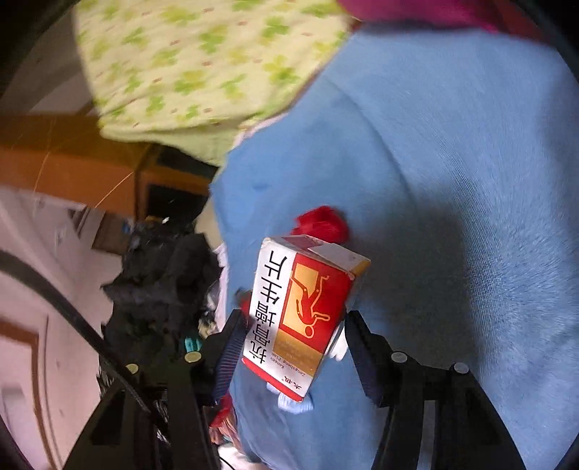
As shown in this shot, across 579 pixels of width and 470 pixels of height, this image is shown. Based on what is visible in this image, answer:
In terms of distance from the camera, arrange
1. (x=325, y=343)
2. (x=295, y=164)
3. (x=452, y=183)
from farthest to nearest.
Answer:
(x=295, y=164)
(x=452, y=183)
(x=325, y=343)

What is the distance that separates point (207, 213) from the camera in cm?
82.2

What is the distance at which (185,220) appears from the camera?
0.920m

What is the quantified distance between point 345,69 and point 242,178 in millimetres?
359

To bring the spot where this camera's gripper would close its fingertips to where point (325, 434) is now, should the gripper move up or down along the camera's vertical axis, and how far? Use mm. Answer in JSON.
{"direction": "down", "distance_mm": 152}

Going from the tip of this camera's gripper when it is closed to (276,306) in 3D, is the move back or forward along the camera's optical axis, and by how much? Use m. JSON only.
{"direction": "back", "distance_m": 0.024}

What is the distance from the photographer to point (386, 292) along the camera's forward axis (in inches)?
6.53

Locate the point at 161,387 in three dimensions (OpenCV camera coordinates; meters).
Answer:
(-0.048, 0.048, 0.060)

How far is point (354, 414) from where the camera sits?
0.157 meters

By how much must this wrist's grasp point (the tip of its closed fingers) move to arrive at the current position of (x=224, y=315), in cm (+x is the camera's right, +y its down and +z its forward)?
(-19.9, 13.4, 47.3)

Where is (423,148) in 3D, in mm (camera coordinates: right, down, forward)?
(108, -89, 147)

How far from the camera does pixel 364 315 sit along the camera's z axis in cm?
18.1

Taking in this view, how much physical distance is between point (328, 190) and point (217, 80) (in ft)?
2.195

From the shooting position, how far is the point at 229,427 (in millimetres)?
405

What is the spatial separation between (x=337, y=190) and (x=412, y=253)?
0.127 metres

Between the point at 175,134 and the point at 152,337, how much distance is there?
825 millimetres

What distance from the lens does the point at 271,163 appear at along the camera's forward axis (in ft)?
1.527

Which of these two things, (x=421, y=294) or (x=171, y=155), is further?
(x=171, y=155)

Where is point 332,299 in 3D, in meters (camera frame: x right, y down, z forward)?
(0.016, 0.018, 0.092)

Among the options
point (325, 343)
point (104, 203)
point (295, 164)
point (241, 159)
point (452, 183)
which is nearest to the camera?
point (325, 343)

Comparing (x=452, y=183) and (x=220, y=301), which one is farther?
(x=220, y=301)

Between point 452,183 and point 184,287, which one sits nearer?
point 452,183

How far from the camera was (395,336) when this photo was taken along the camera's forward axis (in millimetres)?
149

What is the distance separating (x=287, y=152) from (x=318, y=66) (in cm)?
28.7

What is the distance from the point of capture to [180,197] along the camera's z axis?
3.005 ft

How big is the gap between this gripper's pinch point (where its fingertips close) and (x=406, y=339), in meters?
0.086

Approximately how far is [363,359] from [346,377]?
0.122 metres
